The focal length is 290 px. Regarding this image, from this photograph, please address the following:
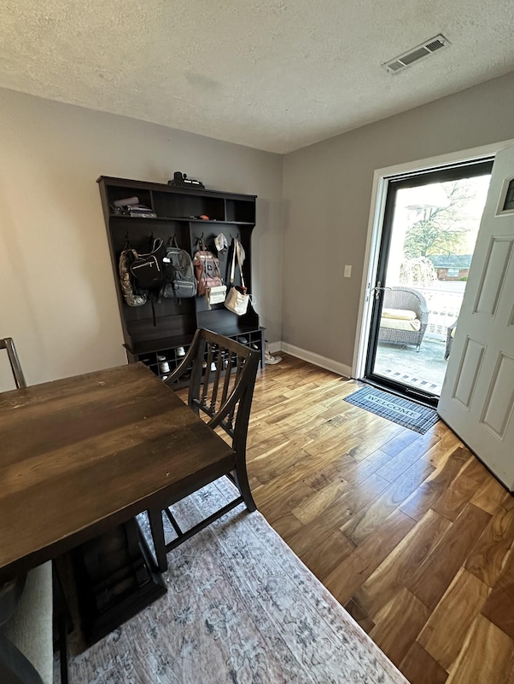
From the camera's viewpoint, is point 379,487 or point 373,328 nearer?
point 379,487

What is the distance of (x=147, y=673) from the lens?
94 centimetres

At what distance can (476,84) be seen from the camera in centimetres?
194

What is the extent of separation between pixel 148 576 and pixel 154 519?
30 cm

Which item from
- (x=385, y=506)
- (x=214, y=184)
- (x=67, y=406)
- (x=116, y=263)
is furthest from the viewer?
(x=214, y=184)

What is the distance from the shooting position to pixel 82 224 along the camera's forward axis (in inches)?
96.9

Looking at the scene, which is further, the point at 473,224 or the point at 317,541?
the point at 473,224

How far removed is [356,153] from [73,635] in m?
3.65

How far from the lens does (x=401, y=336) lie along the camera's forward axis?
12.4ft

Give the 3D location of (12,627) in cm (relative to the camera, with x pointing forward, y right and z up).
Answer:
(71, -60, -71)

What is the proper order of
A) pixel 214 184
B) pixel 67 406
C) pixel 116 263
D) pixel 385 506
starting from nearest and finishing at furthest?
pixel 67 406 < pixel 385 506 < pixel 116 263 < pixel 214 184

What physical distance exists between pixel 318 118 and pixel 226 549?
3169 mm

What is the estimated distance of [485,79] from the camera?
1.89m

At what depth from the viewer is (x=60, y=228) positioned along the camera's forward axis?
2387mm

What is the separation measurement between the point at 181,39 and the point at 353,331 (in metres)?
2.54

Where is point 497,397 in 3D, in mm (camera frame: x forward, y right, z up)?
(1793, 1526, -352)

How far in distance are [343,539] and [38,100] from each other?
3449 millimetres

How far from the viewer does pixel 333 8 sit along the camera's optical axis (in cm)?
137

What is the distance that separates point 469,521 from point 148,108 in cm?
349

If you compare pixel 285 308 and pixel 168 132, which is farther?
pixel 285 308

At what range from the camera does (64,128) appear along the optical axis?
7.42 ft

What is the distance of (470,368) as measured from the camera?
2.05 meters

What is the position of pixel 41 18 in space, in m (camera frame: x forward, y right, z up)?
(1.44, -1.03, 1.54)
